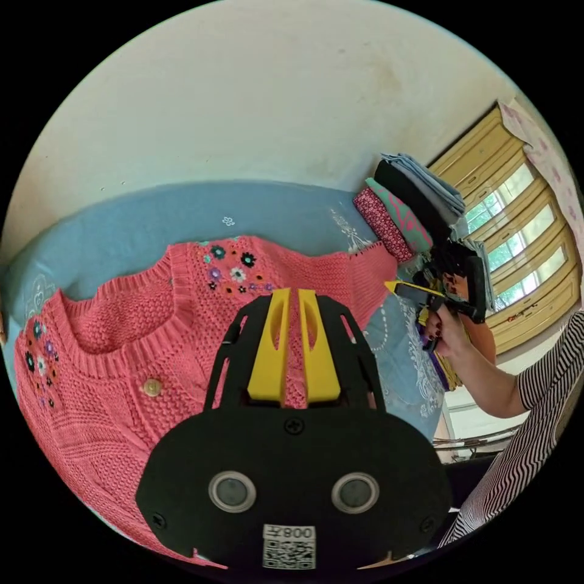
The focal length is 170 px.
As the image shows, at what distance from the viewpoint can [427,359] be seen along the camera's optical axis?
508mm

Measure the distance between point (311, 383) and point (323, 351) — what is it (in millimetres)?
18

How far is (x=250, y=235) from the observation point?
1.178ft

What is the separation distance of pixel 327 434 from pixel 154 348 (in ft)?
0.805

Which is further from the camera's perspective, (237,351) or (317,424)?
(237,351)

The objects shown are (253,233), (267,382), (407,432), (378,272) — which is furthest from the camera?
(378,272)

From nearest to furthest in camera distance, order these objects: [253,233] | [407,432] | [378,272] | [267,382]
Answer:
[407,432]
[267,382]
[253,233]
[378,272]

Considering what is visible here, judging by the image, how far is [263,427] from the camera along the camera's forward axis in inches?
1.81

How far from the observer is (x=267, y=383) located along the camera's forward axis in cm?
6.6

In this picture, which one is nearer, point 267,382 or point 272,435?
point 272,435

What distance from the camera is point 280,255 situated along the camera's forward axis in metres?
0.348

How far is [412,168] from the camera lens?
0.472 metres

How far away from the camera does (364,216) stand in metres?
0.687

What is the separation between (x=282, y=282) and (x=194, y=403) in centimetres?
24.6

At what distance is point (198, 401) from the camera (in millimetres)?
185

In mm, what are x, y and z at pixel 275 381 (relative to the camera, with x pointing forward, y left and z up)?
(68, 8, -35)

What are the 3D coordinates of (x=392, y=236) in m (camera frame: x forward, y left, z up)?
(0.649, -0.424, 0.267)

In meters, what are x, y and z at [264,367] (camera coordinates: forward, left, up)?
(0.073, 0.014, -0.031)

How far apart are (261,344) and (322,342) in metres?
0.031

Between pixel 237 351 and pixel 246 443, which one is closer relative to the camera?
pixel 246 443

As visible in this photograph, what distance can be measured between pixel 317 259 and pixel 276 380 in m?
0.355

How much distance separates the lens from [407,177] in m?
0.502

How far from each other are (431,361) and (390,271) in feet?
1.293
